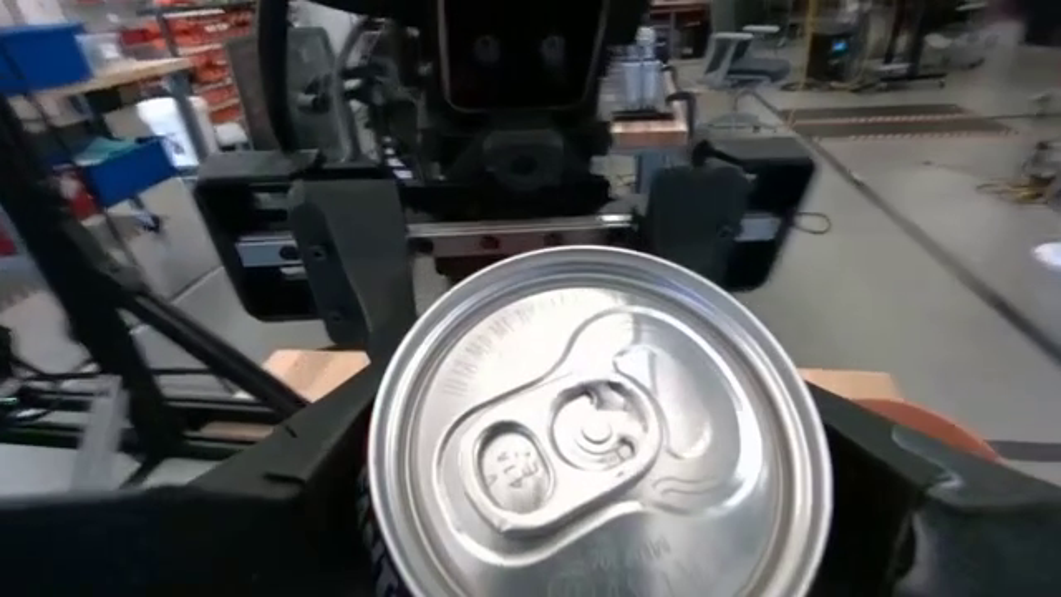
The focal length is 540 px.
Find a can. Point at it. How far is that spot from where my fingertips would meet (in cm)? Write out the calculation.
Where the fingertips would meet: pixel (581, 388), depth ≈ 10.9 cm
Can: pixel (599, 450), depth ≈ 7.3 cm
Forward = object depth - fingertip depth = 7.3 - 10.9 = -3.6 cm
Right of the fingertips ≈ -0.1 cm
Down from the fingertips ≈ 0.2 cm
Straight-line distance = √(forward² + right² + down²) = √((-3.6)² + (-0.1)² + 0.2²) = 3.6 cm
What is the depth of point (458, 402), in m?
0.079
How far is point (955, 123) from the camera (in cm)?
431.2
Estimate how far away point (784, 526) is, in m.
0.069
